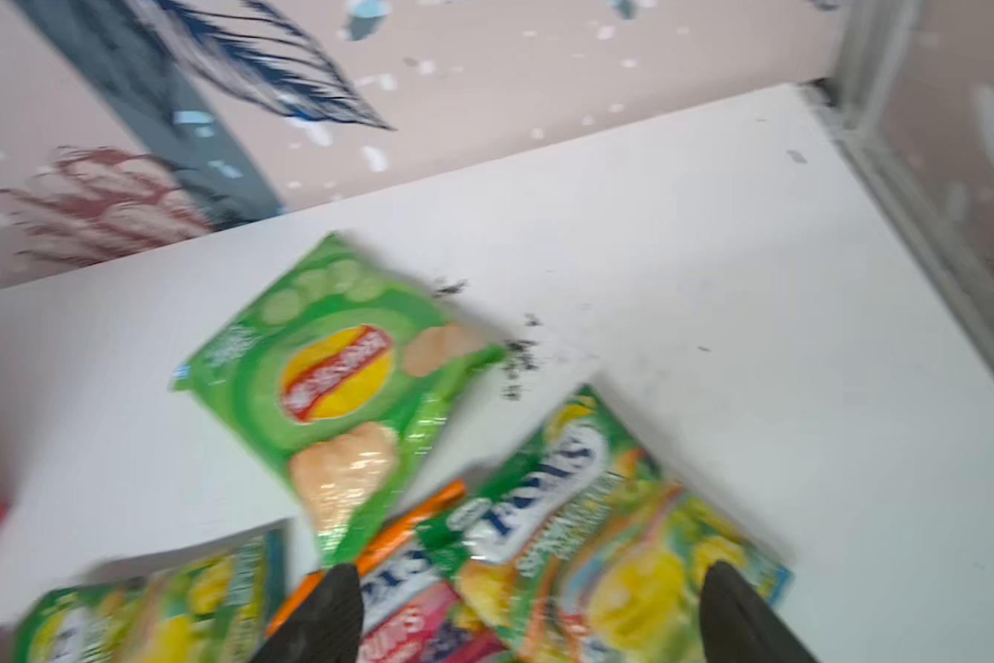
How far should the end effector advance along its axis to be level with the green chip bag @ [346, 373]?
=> around 22 cm
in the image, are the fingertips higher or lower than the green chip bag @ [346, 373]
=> lower
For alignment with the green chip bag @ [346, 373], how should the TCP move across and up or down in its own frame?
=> left: 12 cm, then down: 11 cm
